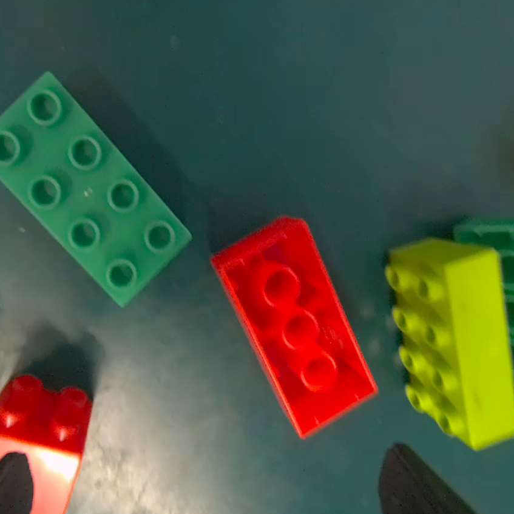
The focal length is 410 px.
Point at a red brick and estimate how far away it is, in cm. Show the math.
Pixel: (294, 325)
Endpoints: (253, 347), (340, 304)
Apparent span = √((340 - 253)² + (347 - 304)²) = 97 px
Actual span ≈ 3.1 cm
Depth = focal length · actual span / apparent span = 410 · 3.1 / 97 = 13.1 cm
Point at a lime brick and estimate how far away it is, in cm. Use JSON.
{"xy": [458, 337], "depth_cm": 13.5}
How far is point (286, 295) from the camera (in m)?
0.135
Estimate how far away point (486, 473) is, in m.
0.182
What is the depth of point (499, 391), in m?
0.139
